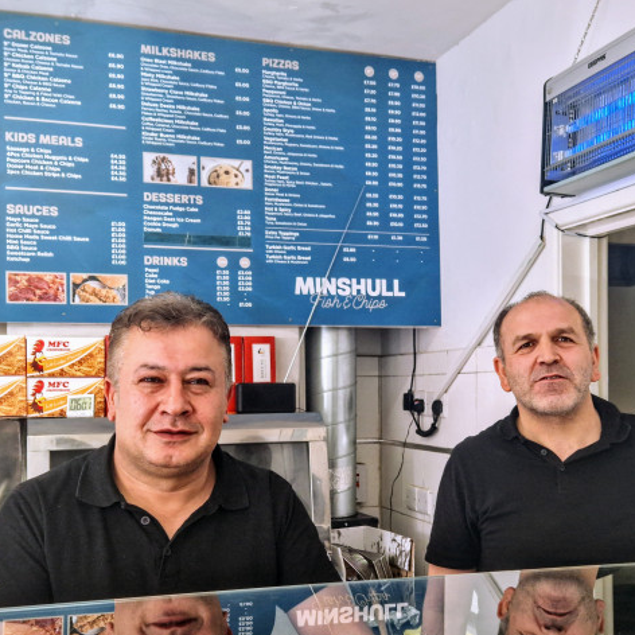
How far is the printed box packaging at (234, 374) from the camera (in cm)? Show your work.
Edge pixels: (237, 335), (235, 412)
True size ≈ 30.1 cm
Size in pixels = √((237 − 235)² + (412 − 335)²) = 77 px
Focal length ≈ 850 px
Distance from the camera = focal length × true size / size in pixels = 850 × 30.1 / 77 = 332.3 cm
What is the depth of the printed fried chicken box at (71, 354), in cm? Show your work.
Edge pixels: (27, 356), (106, 356)
True size ≈ 28.0 cm
Size in pixels = 106 − 27 = 79 px
Distance from the camera = focal length × true size / size in pixels = 850 × 28.0 / 79 = 301.3 cm
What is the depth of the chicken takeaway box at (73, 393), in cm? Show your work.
Edge pixels: (27, 397), (105, 397)
True size ≈ 27.2 cm
Size in pixels = 105 − 27 = 78 px
Distance from the camera = focal length × true size / size in pixels = 850 × 27.2 / 78 = 296.4 cm
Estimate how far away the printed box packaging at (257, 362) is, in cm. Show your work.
Edge pixels: (258, 336), (258, 383)
True size ≈ 18.4 cm
Size in pixels = 383 − 336 = 47 px
Distance from the camera = focal length × true size / size in pixels = 850 × 18.4 / 47 = 332.8 cm
